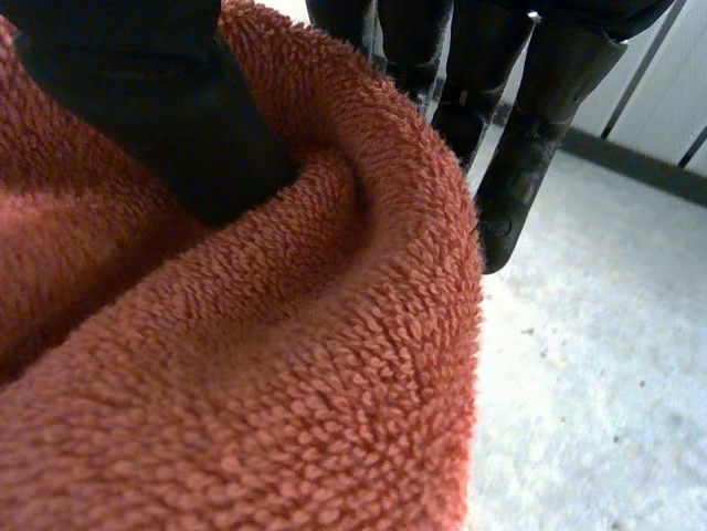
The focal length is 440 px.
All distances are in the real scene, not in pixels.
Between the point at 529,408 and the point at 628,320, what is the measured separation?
0.314 meters

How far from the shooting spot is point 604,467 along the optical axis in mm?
631

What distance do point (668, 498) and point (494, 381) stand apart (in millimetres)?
274

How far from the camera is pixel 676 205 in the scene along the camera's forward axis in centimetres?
111.5

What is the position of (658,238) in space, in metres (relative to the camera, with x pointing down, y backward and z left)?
(-0.055, -1.014, -0.728)

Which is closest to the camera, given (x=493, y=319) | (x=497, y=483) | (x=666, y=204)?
(x=497, y=483)

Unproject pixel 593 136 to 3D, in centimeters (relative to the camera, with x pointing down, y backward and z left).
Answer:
(-33.4, -115.1, -65.1)

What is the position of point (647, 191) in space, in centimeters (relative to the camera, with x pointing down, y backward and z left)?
(-18.5, -114.3, -79.1)

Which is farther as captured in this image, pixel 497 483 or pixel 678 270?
pixel 678 270

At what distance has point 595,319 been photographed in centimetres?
82.9

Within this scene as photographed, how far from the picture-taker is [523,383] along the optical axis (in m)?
0.718

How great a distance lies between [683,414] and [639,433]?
0.322ft

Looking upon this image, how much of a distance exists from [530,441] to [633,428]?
0.177m

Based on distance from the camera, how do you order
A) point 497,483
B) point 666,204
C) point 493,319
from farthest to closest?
point 666,204, point 493,319, point 497,483

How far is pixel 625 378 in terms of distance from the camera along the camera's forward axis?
2.429 feet

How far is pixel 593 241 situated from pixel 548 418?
19.15 inches

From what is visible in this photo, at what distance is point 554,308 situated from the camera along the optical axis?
83.8 centimetres

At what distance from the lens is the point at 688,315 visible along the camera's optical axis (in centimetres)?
85.3

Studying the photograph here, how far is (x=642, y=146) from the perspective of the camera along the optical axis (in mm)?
1095

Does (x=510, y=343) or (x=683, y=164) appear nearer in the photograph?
(x=510, y=343)

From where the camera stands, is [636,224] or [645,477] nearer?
[645,477]

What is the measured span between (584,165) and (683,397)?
70.1cm

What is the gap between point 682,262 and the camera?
0.962m
